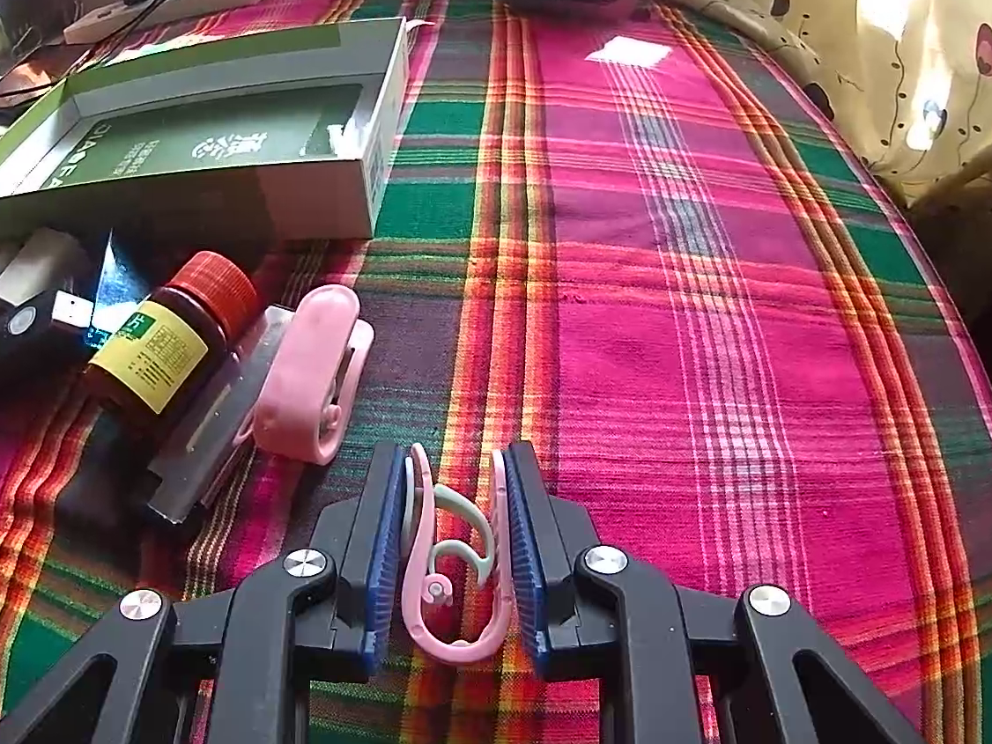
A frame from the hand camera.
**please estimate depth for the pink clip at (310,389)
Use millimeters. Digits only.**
131

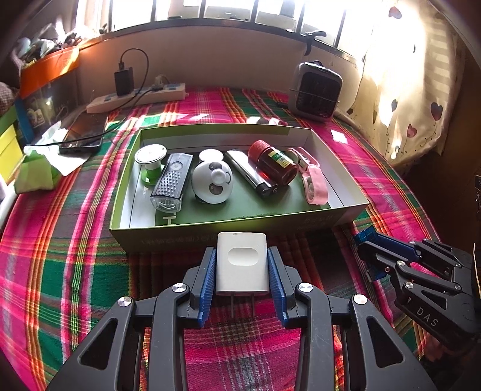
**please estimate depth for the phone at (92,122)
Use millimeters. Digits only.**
239

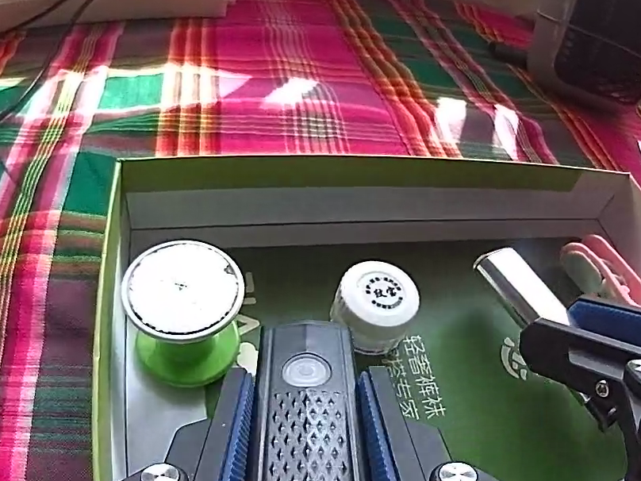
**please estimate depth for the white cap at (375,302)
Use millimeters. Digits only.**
155

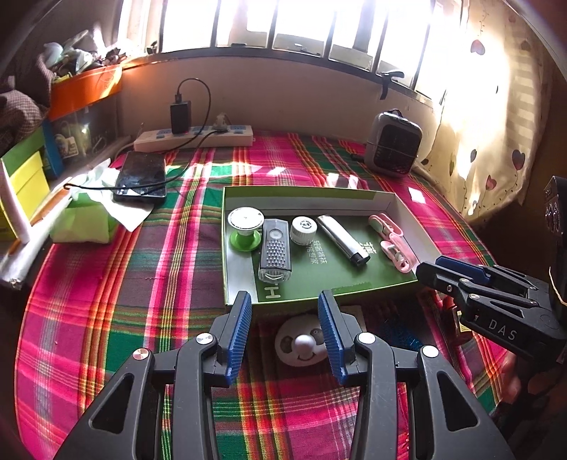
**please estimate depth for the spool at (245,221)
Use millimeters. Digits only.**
203

